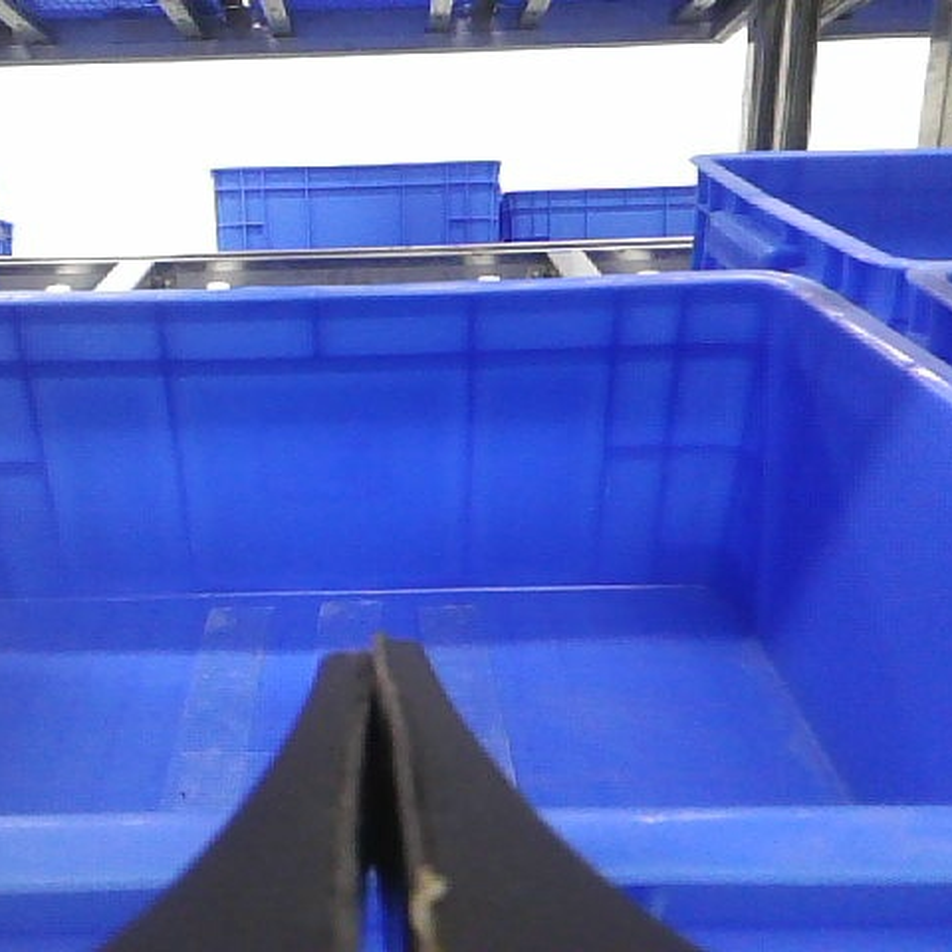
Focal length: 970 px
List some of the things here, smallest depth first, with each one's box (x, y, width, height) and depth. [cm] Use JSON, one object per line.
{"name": "blue plastic bin", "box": [212, 161, 288, 89], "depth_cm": 130.6}
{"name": "blue plastic bin", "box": [500, 186, 196, 56], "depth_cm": 155.9}

